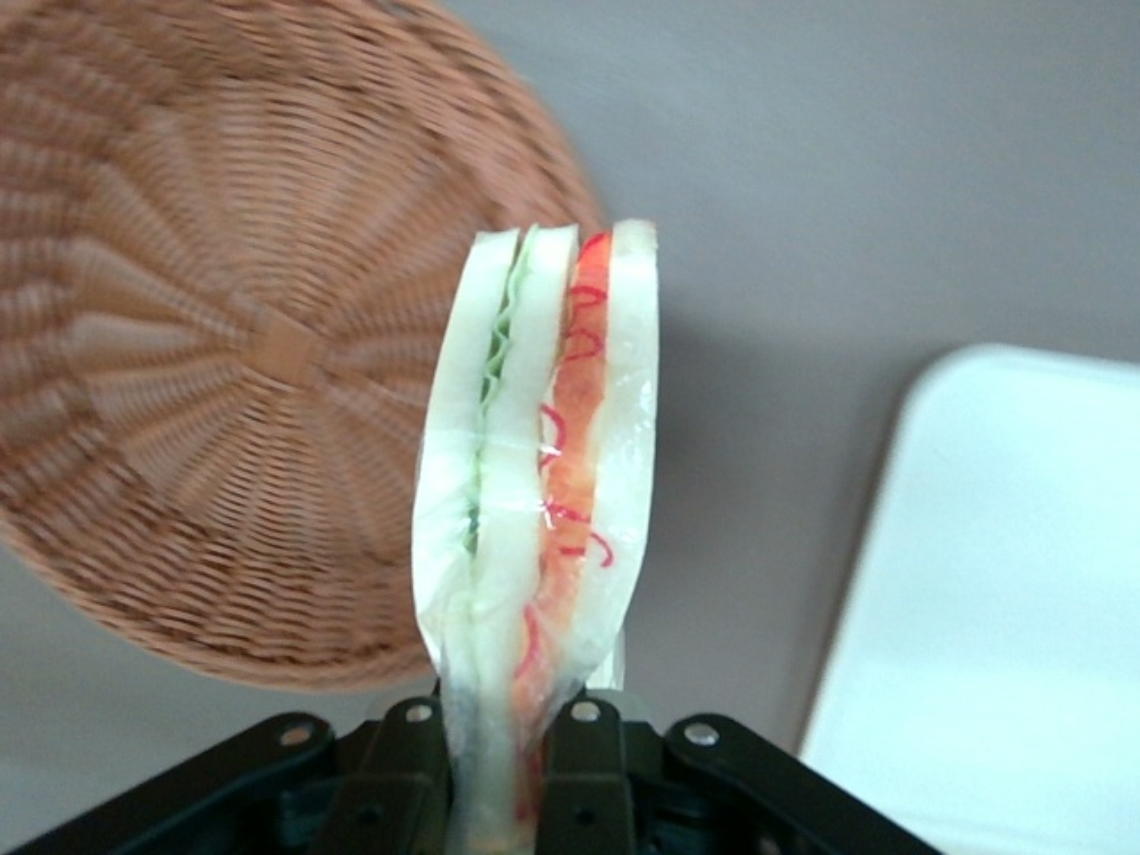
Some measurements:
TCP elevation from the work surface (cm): 16.5
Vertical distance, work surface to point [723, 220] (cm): 0.0
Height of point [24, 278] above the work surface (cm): 2.3
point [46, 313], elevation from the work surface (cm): 1.7
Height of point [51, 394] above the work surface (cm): 2.1
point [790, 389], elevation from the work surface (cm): 0.0
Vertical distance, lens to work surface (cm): 30.5
